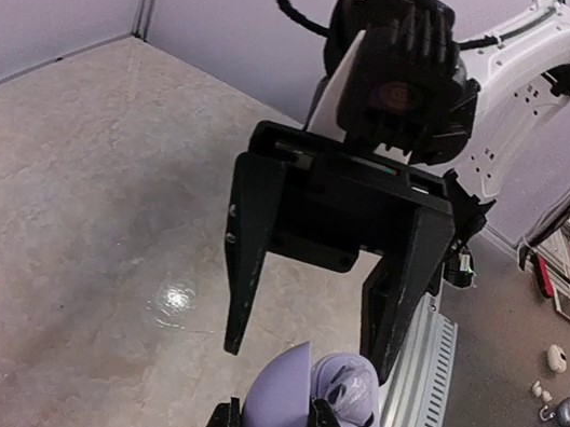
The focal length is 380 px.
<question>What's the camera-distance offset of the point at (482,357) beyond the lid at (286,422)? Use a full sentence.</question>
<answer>Measured from the camera, the point at (482,357) sits behind the lid at (286,422) by 40.9 cm.</answer>
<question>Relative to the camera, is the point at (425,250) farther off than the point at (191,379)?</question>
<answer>no</answer>
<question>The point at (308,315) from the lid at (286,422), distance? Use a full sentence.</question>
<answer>The segment joining the point at (308,315) and the lid at (286,422) has a length of 36.4 cm.</answer>
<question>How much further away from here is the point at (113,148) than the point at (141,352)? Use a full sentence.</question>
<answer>The depth gap between the point at (141,352) and the farther point at (113,148) is 17.1 cm.</answer>
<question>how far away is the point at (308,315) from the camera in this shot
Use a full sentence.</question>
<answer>In camera coordinates, the point at (308,315) has a depth of 43.4 cm.</answer>
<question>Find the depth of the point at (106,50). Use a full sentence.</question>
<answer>The distance from the camera to the point at (106,50) is 68.4 cm.</answer>
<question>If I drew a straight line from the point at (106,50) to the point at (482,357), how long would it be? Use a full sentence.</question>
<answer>The straight-line distance between the point at (106,50) and the point at (482,357) is 88.4 cm.</answer>
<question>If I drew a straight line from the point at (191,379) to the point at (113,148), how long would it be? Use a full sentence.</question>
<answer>The straight-line distance between the point at (191,379) and the point at (113,148) is 34.0 cm.</answer>
